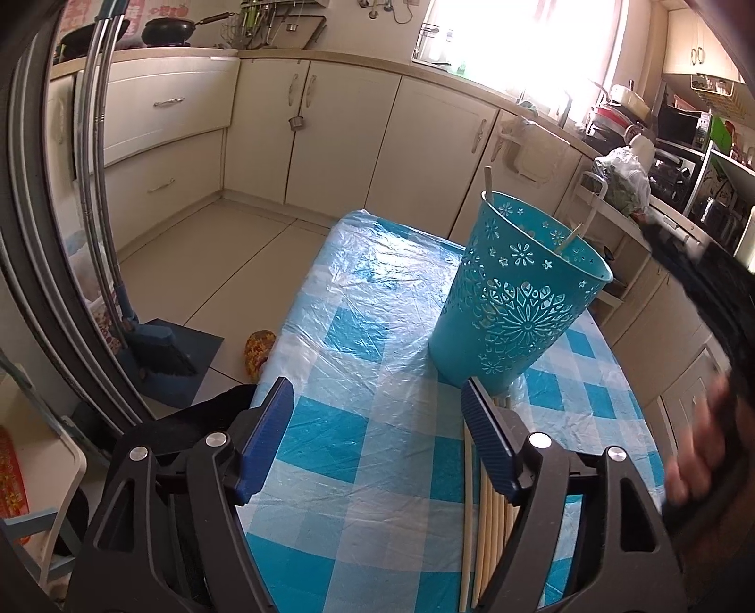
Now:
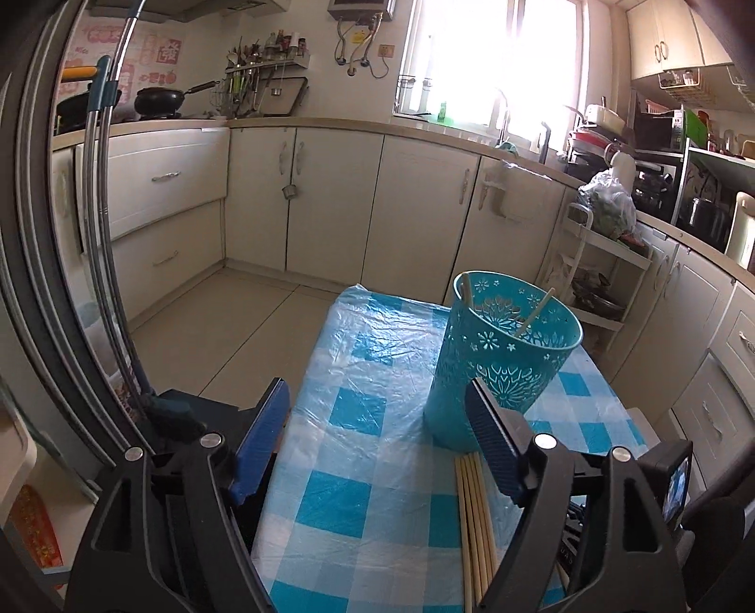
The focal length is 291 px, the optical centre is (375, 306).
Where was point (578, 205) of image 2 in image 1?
[593, 175]
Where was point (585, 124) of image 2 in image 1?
[609, 102]
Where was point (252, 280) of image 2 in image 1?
[249, 211]
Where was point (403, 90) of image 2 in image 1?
[425, 39]
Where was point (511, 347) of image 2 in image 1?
[547, 265]
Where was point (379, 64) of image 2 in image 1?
[403, 10]
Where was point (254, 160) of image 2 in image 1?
[262, 90]
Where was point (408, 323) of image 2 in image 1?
[414, 252]
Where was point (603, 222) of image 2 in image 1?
[617, 196]
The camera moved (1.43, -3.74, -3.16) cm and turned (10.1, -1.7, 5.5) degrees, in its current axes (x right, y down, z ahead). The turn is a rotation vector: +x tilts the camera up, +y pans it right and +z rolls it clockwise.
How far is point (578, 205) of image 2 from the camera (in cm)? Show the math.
Match in image 1: (593, 175)
Lens distortion: too large to triangulate
Depth ≈ 79.4 cm
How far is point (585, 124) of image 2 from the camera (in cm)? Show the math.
Match in image 1: (609, 102)
Lens distortion: too large to triangulate
Depth ≈ 99.8 cm
